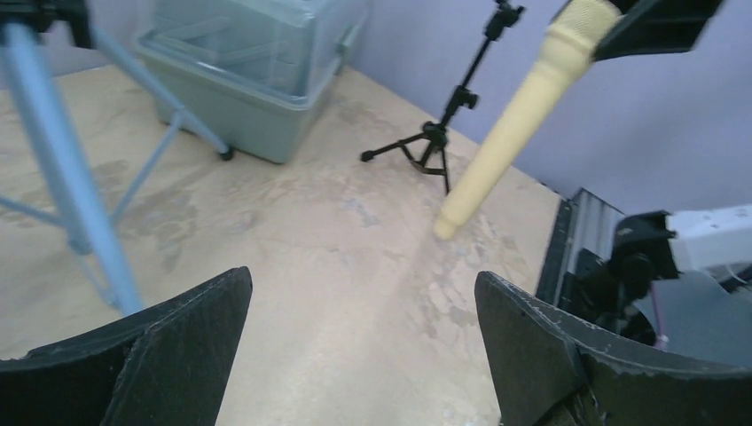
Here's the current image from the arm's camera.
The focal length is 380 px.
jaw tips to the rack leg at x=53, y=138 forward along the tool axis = 8 centimetres
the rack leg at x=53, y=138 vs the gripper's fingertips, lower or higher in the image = higher
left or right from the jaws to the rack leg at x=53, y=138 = left
